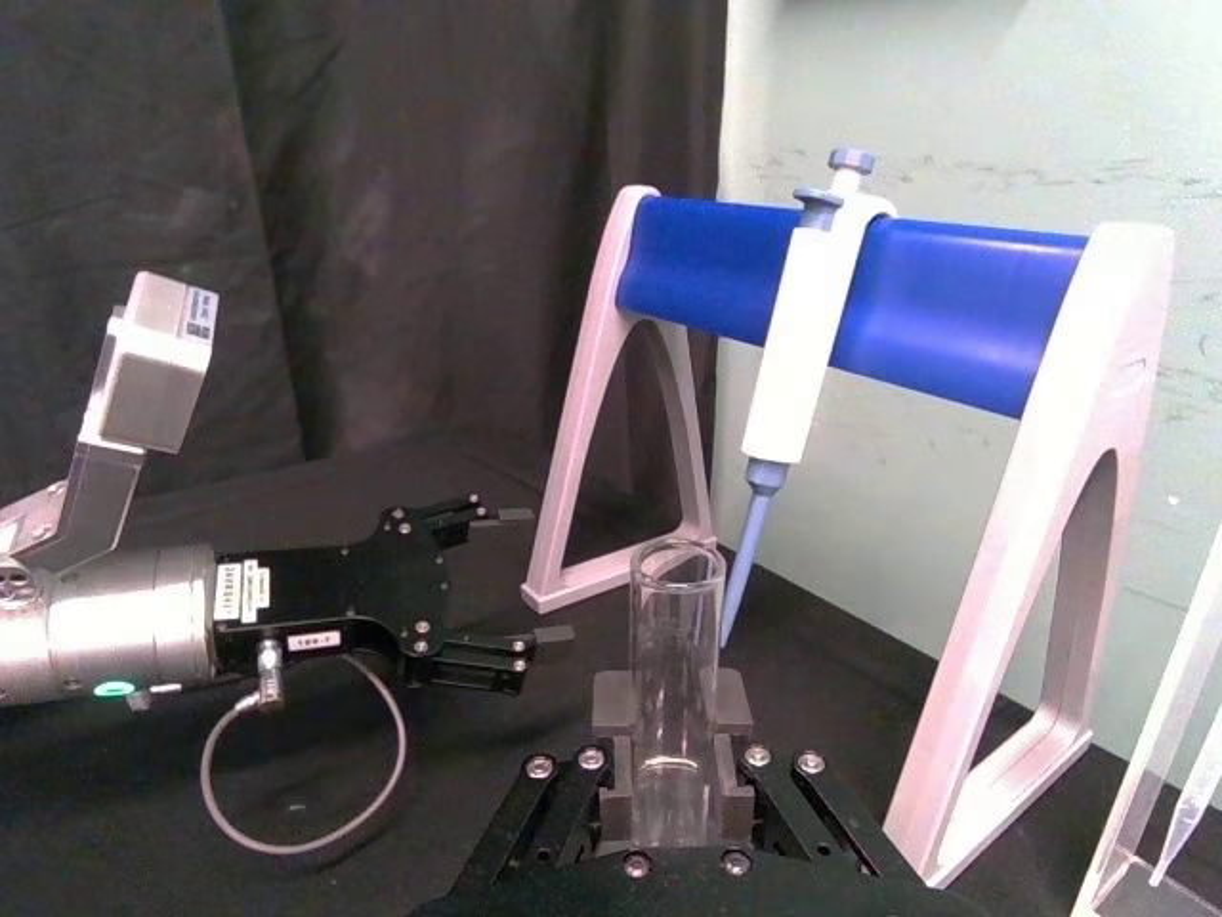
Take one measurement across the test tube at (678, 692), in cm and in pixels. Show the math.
Actual size ≈ 1.5 cm
Edges: (634, 692), (715, 692)
Apparent size = 715 - 634 = 81 px
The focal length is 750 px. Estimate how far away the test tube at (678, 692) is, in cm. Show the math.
Distance from the camera = focal length * actual size / apparent size = 750 * 1.5 / 81 = 13.9 cm
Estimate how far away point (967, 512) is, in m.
0.75
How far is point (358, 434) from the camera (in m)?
0.77
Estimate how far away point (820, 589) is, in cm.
93.3
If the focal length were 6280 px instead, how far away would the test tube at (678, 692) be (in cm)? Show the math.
Distance from the camera = focal length * actual size / apparent size = 6280 * 1.5 / 81 = 116.3 cm
